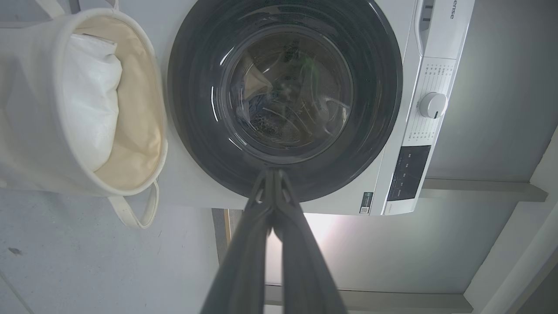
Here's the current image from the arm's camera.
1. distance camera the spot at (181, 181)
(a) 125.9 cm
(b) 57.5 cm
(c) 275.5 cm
b
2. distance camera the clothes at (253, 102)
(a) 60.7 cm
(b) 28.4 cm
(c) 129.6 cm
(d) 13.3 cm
a
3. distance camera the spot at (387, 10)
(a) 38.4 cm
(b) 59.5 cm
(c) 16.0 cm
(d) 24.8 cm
a
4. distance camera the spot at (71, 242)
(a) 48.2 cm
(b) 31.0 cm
a
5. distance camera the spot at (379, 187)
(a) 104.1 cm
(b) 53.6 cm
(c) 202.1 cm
b
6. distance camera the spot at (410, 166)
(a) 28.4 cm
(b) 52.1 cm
b
